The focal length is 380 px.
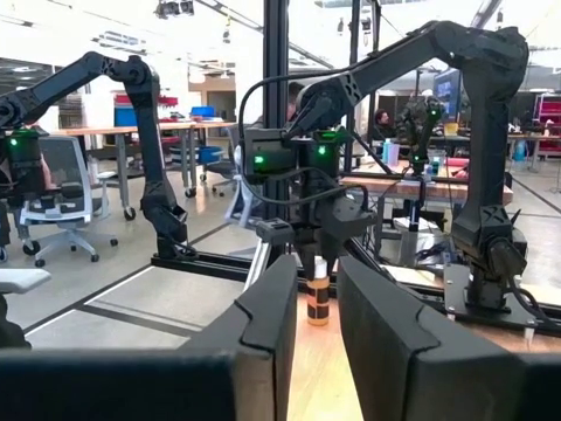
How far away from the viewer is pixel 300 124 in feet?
1.590

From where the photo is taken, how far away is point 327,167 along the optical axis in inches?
20.06

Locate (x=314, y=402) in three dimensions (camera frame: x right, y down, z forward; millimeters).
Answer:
(39, 217, 428)

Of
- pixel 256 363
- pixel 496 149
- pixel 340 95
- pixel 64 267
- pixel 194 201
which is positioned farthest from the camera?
pixel 194 201

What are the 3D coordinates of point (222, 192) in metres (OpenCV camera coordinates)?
(-0.785, -0.248, 5.179)

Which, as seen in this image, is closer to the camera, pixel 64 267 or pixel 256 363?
pixel 256 363

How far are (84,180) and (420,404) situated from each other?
332.1 centimetres

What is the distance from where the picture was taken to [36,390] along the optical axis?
34 millimetres

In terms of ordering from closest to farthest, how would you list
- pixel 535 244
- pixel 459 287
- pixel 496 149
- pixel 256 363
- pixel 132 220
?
pixel 256 363
pixel 496 149
pixel 459 287
pixel 535 244
pixel 132 220

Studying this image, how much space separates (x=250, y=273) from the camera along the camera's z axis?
26.03 inches

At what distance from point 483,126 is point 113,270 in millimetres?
2867

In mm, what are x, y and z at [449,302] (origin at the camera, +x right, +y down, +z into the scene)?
(273, 148, 610)

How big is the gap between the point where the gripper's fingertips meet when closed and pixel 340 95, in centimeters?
41.8

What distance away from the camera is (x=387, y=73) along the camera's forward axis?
49.2cm

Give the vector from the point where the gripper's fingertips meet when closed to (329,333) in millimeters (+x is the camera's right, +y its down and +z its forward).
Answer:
(60, 165, 456)

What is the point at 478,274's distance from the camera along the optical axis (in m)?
0.588

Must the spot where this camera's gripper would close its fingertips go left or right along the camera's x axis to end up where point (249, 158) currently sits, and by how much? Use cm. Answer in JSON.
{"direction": "left", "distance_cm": 5.2}

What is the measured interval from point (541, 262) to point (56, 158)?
387.4cm

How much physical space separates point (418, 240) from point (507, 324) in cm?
256.2

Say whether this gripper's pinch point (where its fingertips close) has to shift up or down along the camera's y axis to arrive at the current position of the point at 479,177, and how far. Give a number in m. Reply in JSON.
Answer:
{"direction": "up", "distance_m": 0.066}

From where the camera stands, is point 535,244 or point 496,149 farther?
point 535,244

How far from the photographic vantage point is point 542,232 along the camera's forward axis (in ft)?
12.208

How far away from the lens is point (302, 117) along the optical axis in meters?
0.486

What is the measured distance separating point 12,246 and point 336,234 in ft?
11.748

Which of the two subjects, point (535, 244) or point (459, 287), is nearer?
point (459, 287)

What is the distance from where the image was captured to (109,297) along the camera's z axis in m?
2.448

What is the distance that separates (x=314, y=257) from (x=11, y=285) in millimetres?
693
